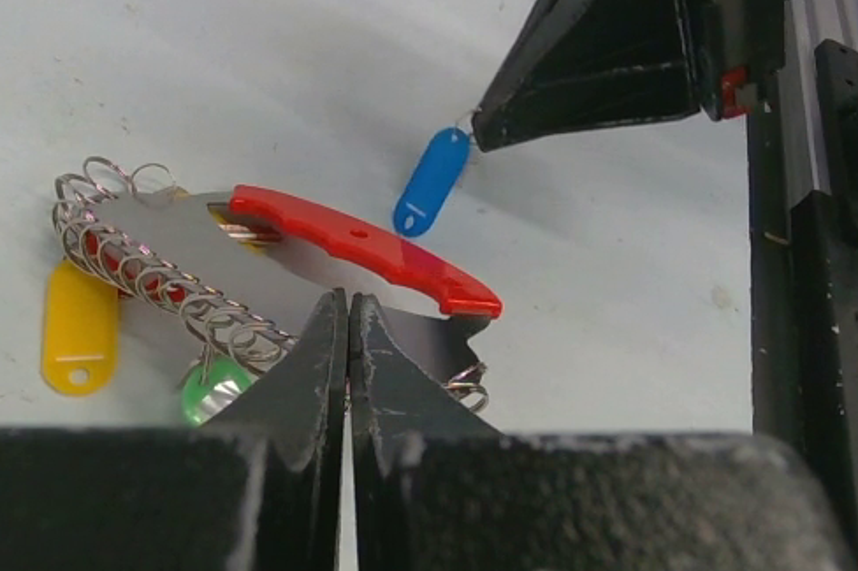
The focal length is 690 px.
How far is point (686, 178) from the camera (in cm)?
36.5
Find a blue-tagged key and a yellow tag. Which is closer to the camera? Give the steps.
Blue-tagged key: pixel (438, 173), depth ≈ 28.6 cm
Yellow tag: pixel (81, 304), depth ≈ 23.1 cm
Compare the depths: 23.1 < 28.6
Answer: yellow tag
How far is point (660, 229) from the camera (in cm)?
33.5
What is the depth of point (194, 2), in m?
0.341
